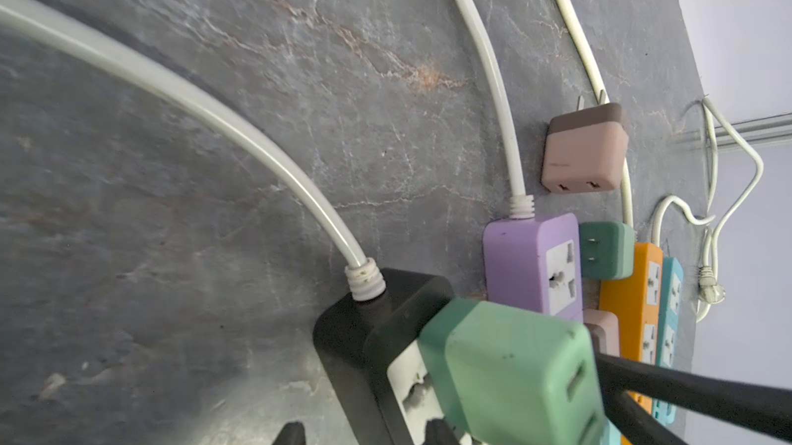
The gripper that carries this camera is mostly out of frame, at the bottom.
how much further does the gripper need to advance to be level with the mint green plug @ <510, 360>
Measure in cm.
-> 0.6 centimetres
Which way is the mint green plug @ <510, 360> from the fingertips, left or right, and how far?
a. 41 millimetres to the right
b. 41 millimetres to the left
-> a. 41 millimetres to the right
